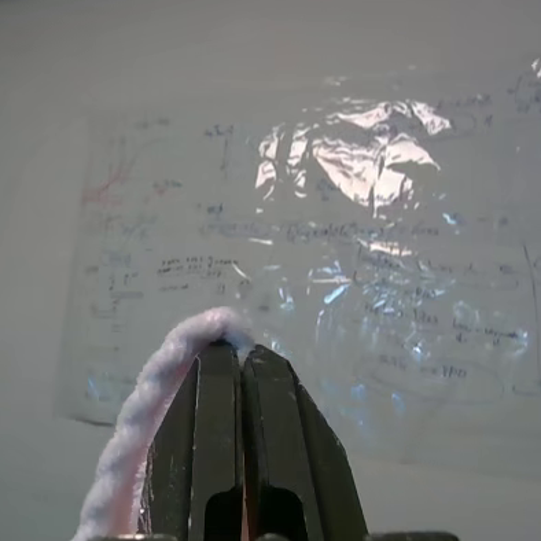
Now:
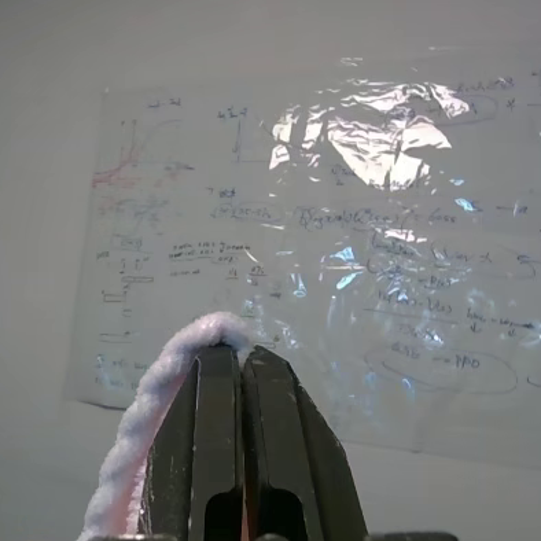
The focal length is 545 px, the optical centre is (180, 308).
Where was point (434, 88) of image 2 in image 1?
[415, 106]
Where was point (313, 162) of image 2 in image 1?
[299, 178]
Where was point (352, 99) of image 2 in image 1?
[335, 117]
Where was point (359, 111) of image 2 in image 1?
[342, 129]
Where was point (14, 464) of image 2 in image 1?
[2, 483]
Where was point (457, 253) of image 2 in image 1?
[442, 265]
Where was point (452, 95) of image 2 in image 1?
[432, 112]
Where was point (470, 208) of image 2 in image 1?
[453, 221]
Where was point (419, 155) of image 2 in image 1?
[402, 171]
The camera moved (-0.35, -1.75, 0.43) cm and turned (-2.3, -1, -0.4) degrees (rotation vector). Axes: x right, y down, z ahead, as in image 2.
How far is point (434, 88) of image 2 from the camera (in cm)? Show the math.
Same point in image 1: (415, 106)
Lens distortion: small
Corrected for the turn = (415, 106) rotated by (2.3, 1, 0.4) degrees = (432, 81)
Shift in y = 81 - 88 = -7 px, too small to triangulate
Depth by eye ≈ 110.0 cm
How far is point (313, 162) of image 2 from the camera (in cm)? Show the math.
Same point in image 1: (299, 178)
Lens distortion: small
Corrected for the turn = (299, 178) rotated by (2.3, 1, 0.4) degrees = (311, 155)
Shift in y = 155 - 162 = -7 px, too small to triangulate
Depth by eye ≈ 119.5 cm
